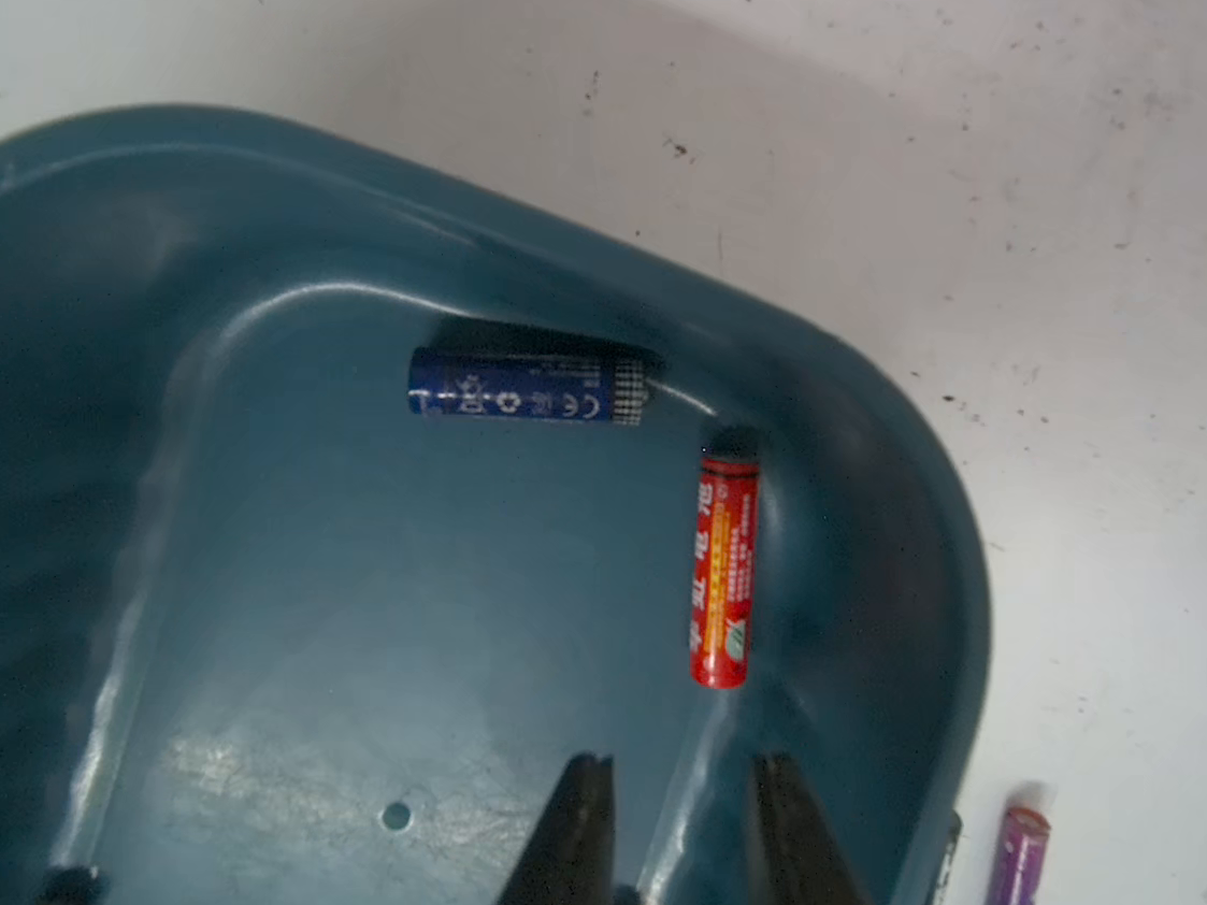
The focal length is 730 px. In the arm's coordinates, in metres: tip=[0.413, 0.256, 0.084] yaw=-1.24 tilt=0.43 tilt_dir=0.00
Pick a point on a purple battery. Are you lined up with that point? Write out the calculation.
Purple battery: pixel (1023, 833)
Where the gripper would land: (622, 601)
Error right in the image ~ 0.101 m
Error up in the image ~ -0.060 m
Image right, in the arm's axes = (cos(yaw), sin(yaw)) = (cos(-1.24), sin(-1.24)) = (0.325, -0.946)
Image up, in the arm's axes = (-sin(yaw), cos(yaw)) = (0.946, 0.325)
Move = error right * image right + error up * image up = 0.101 * (0.325, -0.946) + (-0.060) * (0.946, 0.325) = (-0.024, -0.115) m
New position = tip + move = (0.413, 0.256) + (-0.024, -0.115) = (0.389, 0.141) m
Distance to move = sqrt((-0.024)**2 + (-0.115)**2) = 0.117 m
Lined up (within 0.02 m)? 0.117 >= 0.02, so no
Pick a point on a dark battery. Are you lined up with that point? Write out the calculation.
Dark battery: pixel (479, 385)
Where the gripper would land: (622, 601)
Error right in the image ~ -0.031 m
Error up in the image ~ 0.046 m
Image right, in the arm's axes = (cos(yaw), sin(yaw)) = (cos(-1.24), sin(-1.24)) = (0.325, -0.946)
Image up, in the arm's axes = (-sin(yaw), cos(yaw)) = (0.946, 0.325)
Move = error right * image right + error up * image up = -0.031 * (0.325, -0.946) + 0.046 * (0.946, 0.325) = (0.033, 0.044) m
New position = tip + move = (0.413, 0.256) + (0.033, 0.044) = (0.446, 0.300) m
Distance to move = sqrt(0.033**2 + 0.044**2) = 0.055 m
Lined up (within 0.02 m)? 0.055 >= 0.02, so no
